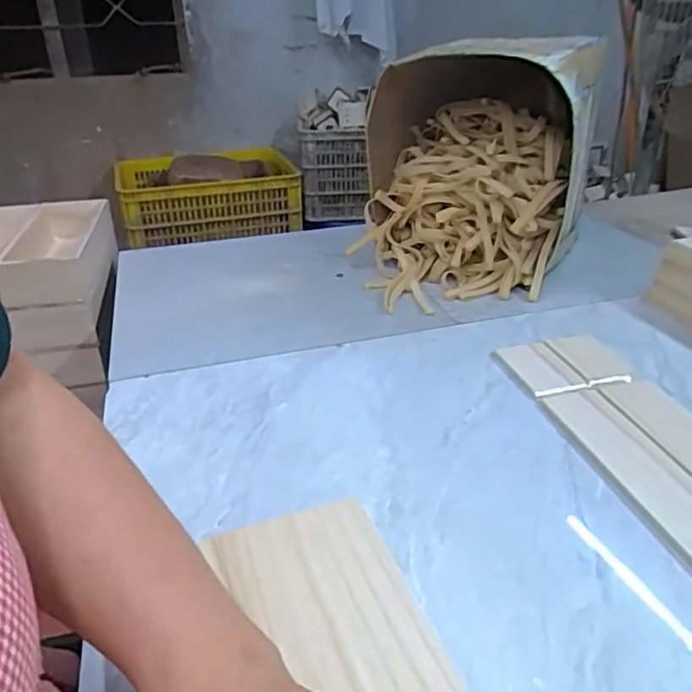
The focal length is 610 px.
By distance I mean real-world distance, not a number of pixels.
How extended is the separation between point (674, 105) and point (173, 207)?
144.2 centimetres

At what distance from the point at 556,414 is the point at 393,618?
315 millimetres

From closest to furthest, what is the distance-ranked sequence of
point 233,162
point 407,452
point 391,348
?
point 407,452, point 391,348, point 233,162

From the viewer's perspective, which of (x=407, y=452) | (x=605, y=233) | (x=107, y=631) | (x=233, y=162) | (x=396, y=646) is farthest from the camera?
(x=233, y=162)

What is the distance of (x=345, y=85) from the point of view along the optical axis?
7.047ft

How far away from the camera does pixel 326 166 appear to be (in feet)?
6.782

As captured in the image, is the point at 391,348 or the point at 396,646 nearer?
the point at 396,646

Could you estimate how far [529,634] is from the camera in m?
0.366

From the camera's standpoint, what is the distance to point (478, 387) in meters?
0.604

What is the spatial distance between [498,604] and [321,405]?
10.12 inches

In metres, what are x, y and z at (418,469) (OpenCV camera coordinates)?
(0.060, 0.102, 0.503)

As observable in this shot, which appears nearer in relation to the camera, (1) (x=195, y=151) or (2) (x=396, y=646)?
(2) (x=396, y=646)

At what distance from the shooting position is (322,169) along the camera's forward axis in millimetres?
2077

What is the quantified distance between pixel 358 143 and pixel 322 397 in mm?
1586

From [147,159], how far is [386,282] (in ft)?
5.577

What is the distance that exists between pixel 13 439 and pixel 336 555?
0.177 metres

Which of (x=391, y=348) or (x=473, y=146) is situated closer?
(x=391, y=348)

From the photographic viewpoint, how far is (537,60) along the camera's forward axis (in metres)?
0.673

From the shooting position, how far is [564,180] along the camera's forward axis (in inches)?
31.11

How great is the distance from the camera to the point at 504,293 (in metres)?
0.795

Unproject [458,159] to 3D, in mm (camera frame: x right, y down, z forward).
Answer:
(148, -247, 803)

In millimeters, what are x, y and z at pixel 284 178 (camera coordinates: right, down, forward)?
(-207, -565, 2051)

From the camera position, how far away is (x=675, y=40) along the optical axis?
1155 millimetres
